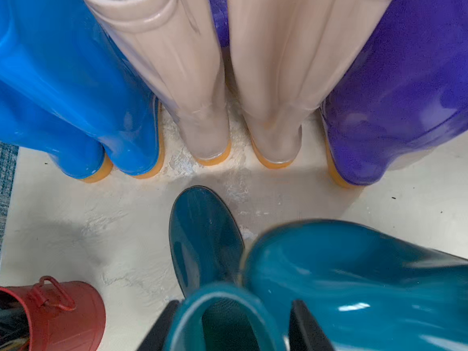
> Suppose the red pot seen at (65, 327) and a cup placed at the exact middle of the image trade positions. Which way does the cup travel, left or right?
left
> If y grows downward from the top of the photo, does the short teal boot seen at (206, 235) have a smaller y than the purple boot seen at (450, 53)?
no
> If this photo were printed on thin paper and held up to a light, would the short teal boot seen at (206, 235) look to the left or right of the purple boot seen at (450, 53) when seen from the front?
left
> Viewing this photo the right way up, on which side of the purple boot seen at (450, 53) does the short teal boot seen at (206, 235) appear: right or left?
left
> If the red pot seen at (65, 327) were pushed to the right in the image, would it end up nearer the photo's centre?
yes
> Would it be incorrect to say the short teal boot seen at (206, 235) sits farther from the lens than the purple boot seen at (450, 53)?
no
